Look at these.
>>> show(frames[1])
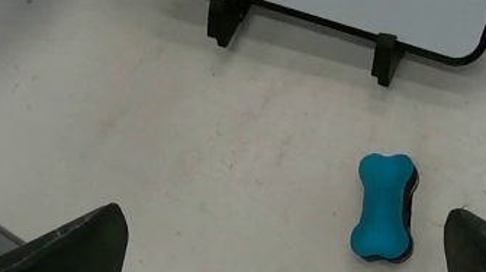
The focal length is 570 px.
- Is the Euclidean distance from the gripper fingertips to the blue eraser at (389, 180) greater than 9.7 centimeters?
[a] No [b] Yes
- [b]
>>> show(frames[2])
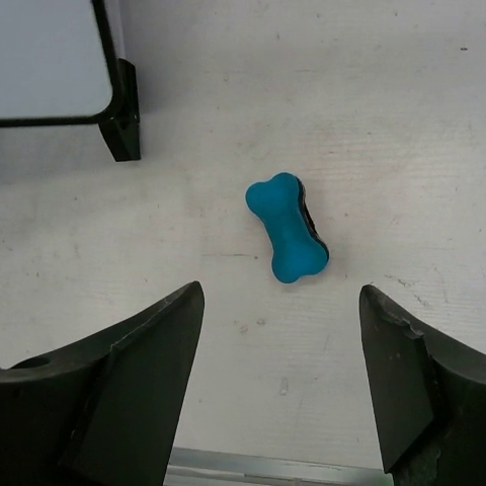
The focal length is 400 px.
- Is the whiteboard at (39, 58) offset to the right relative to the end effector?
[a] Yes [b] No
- [b]
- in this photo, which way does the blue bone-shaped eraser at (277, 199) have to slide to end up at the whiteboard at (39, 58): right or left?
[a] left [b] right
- [a]
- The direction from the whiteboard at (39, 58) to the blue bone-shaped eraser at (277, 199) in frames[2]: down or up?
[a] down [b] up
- [a]
